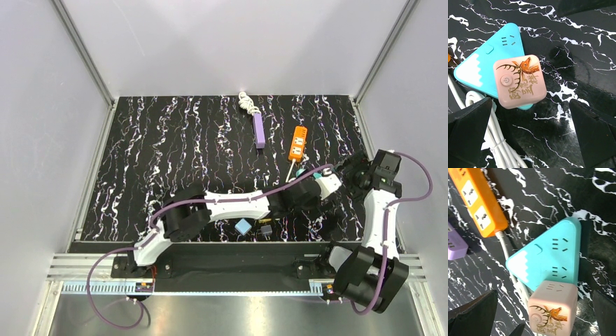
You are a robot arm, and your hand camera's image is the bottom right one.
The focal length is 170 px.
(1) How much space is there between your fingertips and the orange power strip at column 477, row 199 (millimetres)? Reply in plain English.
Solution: The fingertips are 238 millimetres from the orange power strip at column 477, row 199.
